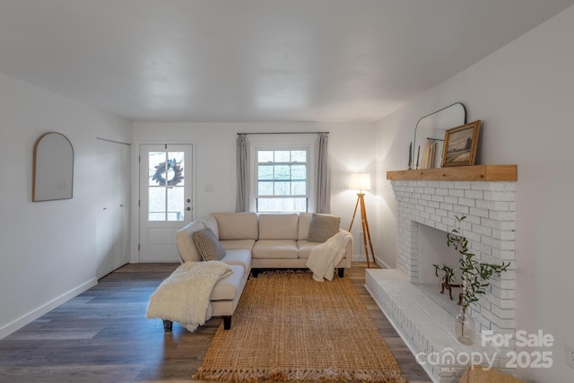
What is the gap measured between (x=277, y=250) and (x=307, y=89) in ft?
7.33

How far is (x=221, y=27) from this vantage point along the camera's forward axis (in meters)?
1.75

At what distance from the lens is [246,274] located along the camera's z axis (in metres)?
3.34

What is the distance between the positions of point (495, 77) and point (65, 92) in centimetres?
440

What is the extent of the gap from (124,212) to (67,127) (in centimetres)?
170

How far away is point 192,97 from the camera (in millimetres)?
3266

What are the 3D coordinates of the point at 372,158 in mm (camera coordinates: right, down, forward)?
(1540, -597, 4734)

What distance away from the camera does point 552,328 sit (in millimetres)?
1640

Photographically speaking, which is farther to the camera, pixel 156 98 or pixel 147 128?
pixel 147 128

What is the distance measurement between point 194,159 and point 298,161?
187 cm

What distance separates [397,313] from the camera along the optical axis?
2.54 m

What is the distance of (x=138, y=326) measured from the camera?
2686mm

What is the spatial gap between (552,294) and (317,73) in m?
2.40

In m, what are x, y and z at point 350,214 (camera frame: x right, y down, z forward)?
(1.14, 0.42, 4.77)

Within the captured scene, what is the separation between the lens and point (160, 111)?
399 cm

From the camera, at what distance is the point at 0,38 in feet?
6.23

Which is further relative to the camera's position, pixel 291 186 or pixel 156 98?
pixel 291 186

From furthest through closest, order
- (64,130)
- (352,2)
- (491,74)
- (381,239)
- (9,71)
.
(381,239) > (64,130) > (9,71) > (491,74) > (352,2)

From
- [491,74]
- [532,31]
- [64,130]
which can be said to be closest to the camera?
[532,31]

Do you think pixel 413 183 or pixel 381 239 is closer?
pixel 413 183

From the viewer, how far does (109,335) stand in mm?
2516

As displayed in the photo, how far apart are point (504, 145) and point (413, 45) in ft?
3.36

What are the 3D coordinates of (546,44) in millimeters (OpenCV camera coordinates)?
(1655, -937, 1678)
